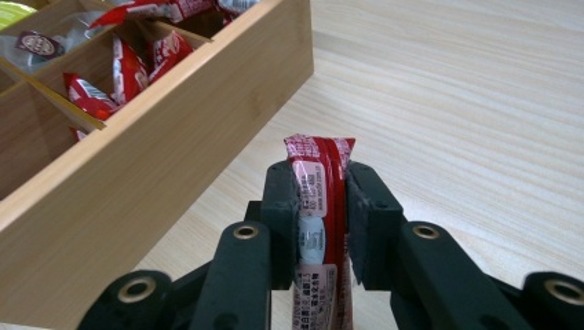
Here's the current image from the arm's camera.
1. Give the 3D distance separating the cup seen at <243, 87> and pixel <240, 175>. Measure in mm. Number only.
Can't see any cup
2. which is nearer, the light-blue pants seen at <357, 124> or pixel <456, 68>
No light-blue pants in view
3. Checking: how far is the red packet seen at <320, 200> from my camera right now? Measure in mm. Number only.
89
